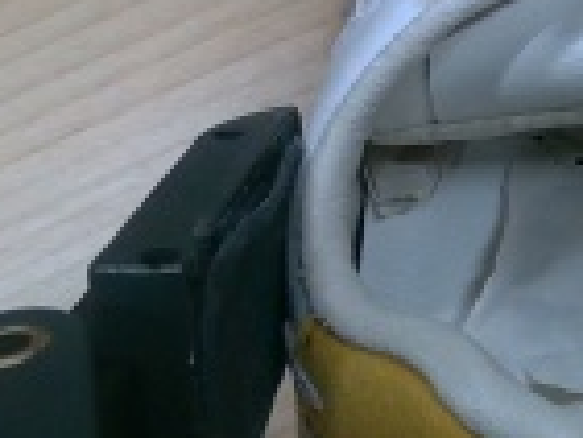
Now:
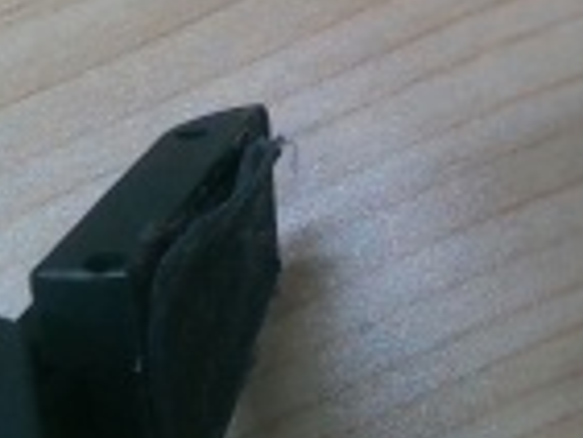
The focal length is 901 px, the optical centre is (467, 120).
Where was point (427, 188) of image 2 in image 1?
[209, 37]
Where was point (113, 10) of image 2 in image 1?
out of view
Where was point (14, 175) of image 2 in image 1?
out of view
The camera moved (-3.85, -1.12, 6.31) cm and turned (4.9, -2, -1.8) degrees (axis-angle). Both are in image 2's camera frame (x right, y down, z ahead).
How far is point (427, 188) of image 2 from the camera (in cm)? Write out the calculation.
In image 1: (209, 37)
Lens distortion: small
Without the rotation = (209, 37) rotated by (-4.9, 2, 1.8) degrees = (245, 107)
Disparity in x = 245 - 427 = -182 px
Pixels from centre = 245 - 467 = -222 px
Depth = (focal length * move right - pixels from centre * move ahead) / disparity = (901 * (-3.85) - (-222) * 6.31) / (-182) = (-3468.85 - (-1400.82)) / (-182) = -2068.03 / (-182) = 11.4 cm
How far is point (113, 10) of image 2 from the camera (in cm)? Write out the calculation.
In image 1: out of view, so can't triangulate
Depth: about 12.7 cm
